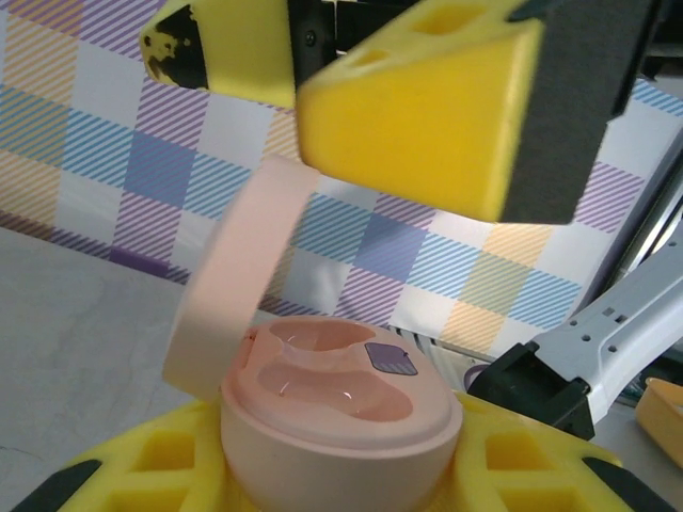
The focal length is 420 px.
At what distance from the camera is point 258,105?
0.563 m

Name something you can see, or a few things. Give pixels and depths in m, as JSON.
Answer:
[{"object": "lid", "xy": [229, 277], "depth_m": 0.058}]

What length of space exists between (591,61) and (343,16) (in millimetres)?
123

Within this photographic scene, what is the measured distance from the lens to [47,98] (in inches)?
21.96

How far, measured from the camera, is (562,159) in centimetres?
7.8

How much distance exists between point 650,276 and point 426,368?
34.8cm

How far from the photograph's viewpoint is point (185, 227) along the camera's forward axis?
2.027 feet

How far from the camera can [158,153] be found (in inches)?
22.95

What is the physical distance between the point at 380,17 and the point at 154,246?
55.9 centimetres

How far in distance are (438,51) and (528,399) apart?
1.005ft

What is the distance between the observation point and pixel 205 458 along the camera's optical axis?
62mm

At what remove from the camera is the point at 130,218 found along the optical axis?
2.010 ft

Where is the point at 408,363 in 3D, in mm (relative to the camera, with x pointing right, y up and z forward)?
(13, -19, 77)

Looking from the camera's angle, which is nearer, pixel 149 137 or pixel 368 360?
pixel 368 360

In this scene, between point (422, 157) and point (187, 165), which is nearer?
point (422, 157)

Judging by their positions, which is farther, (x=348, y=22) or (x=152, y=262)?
(x=152, y=262)

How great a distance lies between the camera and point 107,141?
57.7 cm

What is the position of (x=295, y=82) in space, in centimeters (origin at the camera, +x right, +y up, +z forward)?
(-1.6, 7.1, 16.9)
